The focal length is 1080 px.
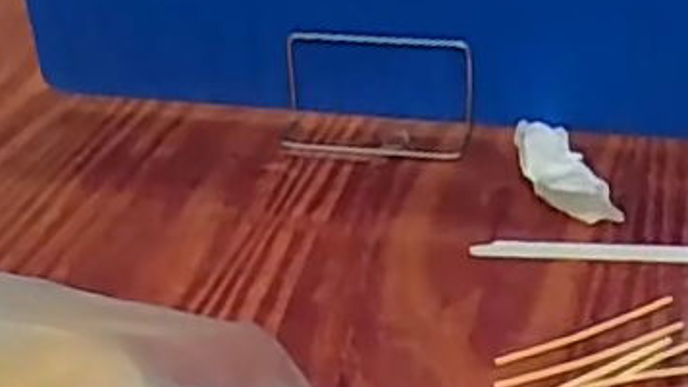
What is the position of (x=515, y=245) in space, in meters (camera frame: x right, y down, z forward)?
(0.115, 0.035, 0.729)

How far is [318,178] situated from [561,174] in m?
0.18

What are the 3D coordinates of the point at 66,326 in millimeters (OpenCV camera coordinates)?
(-133, 64, 513)

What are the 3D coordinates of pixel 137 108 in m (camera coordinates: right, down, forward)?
(-0.172, -0.071, 0.899)

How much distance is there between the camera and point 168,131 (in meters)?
0.87

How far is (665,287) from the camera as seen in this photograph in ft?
2.26

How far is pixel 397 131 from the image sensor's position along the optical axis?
0.88 m

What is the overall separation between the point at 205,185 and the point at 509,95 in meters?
0.25

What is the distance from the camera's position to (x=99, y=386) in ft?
1.76

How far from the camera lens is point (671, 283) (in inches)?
27.28

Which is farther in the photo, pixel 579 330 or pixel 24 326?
pixel 579 330

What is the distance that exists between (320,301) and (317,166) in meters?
0.17

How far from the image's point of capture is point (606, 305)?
2.212ft

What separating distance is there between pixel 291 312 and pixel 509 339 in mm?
134

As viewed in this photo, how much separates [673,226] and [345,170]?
9.33 inches

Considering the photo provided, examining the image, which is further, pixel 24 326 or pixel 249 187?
pixel 249 187

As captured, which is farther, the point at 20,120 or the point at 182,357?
the point at 20,120

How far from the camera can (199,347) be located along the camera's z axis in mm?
533

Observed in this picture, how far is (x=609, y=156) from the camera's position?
31.98 inches

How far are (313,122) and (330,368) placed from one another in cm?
30.1

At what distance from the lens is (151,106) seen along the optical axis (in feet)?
2.90

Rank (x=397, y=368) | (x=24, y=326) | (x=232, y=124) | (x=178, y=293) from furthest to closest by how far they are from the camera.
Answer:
(x=232, y=124)
(x=178, y=293)
(x=397, y=368)
(x=24, y=326)

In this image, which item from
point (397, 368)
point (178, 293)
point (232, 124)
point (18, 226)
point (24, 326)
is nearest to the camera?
point (24, 326)
